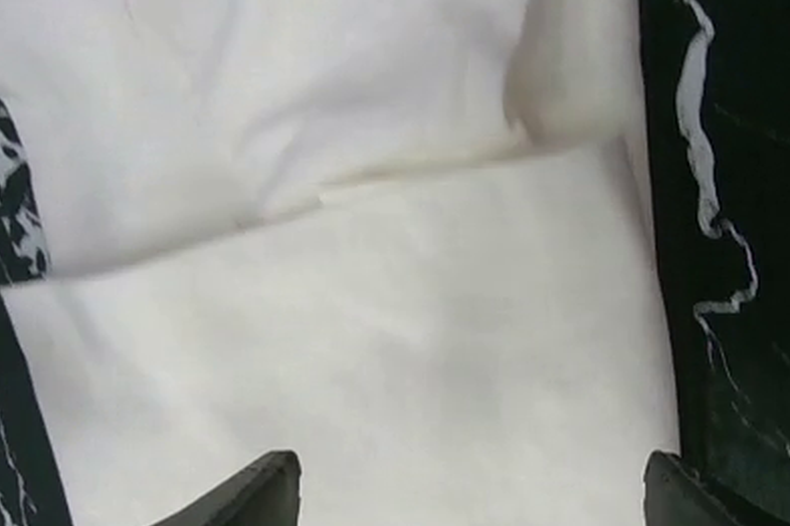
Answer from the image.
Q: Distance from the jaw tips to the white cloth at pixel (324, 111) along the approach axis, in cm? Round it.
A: Approx. 12 cm
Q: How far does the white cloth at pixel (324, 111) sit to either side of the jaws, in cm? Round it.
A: Left: 4 cm
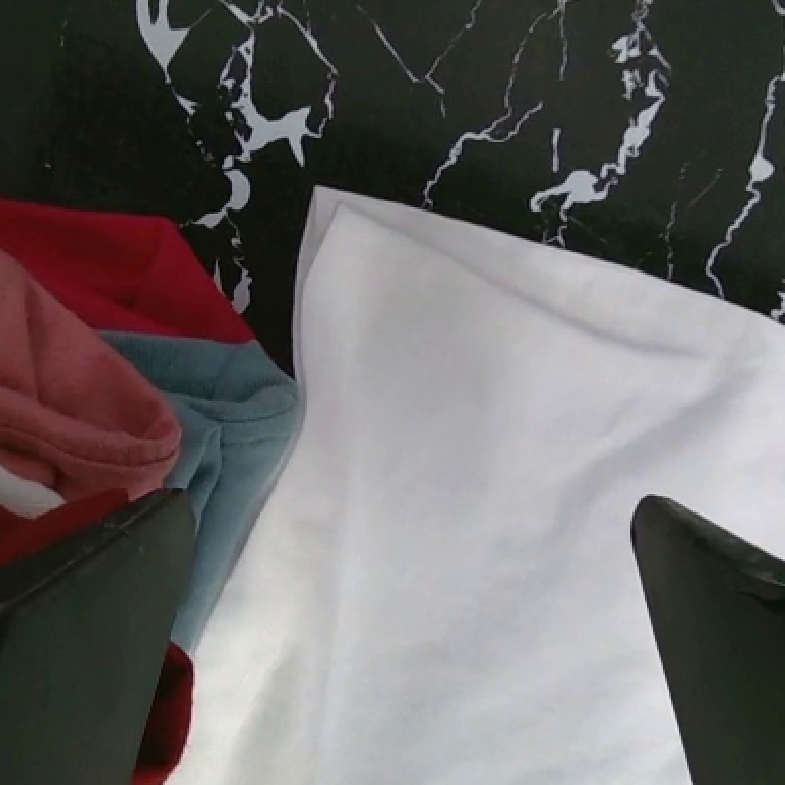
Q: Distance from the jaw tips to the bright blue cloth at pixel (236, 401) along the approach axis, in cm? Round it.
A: Approx. 3 cm
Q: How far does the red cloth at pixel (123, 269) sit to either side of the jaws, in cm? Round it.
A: Left: 7 cm
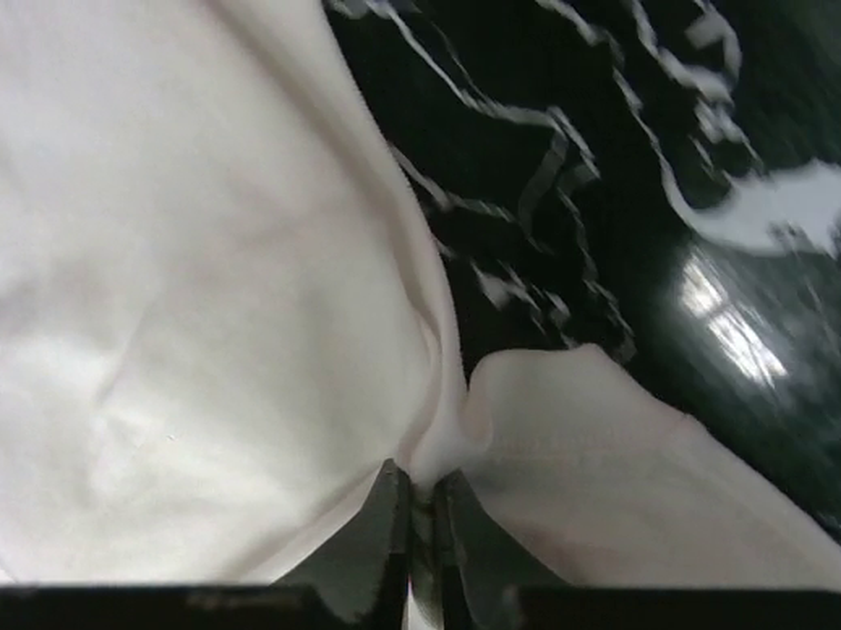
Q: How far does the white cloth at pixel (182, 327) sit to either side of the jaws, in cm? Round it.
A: Left: 6 cm
